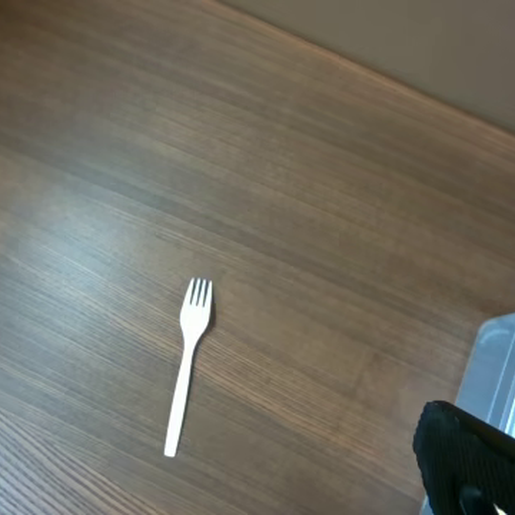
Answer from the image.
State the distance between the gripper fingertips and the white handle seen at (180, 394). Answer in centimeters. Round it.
About 35 cm.

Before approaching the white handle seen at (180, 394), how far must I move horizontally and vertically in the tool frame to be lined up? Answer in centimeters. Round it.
2 cm left, 23 cm down.

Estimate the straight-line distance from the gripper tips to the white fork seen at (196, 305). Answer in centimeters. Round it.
About 35 cm.

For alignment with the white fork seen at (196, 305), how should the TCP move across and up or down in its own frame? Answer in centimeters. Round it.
1 cm left, 17 cm down.

